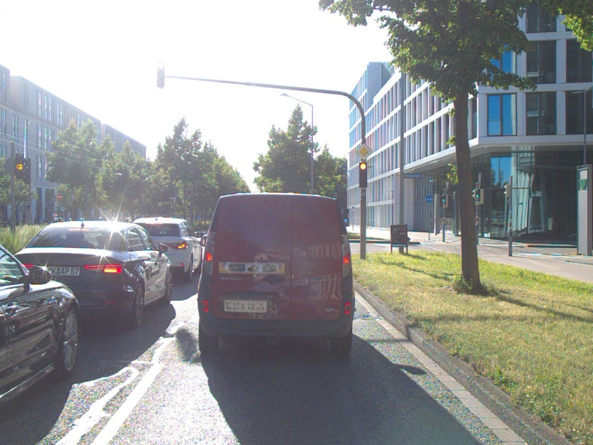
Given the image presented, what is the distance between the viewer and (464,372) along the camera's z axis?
6.82m

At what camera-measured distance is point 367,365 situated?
7.44 meters

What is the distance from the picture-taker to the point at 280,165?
65.8 m

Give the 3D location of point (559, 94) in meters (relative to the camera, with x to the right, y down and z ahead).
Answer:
(18.28, -8.44, 48.55)

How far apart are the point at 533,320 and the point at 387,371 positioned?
3.59m

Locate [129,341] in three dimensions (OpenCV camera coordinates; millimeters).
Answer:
(-2041, 1394, 8541)

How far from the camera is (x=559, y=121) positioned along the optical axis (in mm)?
48546

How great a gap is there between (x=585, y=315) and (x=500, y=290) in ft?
10.9

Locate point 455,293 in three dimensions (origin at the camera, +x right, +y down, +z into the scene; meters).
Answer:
(2.96, 1.26, 13.04)

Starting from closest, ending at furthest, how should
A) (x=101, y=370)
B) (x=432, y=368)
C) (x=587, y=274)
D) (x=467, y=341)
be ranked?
(x=101, y=370) < (x=432, y=368) < (x=467, y=341) < (x=587, y=274)

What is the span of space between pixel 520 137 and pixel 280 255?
4494 centimetres

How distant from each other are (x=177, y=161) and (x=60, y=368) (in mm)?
61749

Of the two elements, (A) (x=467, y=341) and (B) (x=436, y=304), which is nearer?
(A) (x=467, y=341)

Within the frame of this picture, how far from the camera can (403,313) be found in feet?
35.2

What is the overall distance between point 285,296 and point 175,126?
6339cm

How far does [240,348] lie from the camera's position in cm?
799

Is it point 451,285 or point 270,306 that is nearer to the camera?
point 270,306

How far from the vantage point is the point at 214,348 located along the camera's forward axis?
779 centimetres

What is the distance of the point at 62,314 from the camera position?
622cm

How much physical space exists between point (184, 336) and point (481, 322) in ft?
12.9

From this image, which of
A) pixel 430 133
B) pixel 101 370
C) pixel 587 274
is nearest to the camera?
pixel 101 370

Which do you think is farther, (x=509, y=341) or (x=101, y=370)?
(x=509, y=341)

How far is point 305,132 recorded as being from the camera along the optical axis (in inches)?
2681
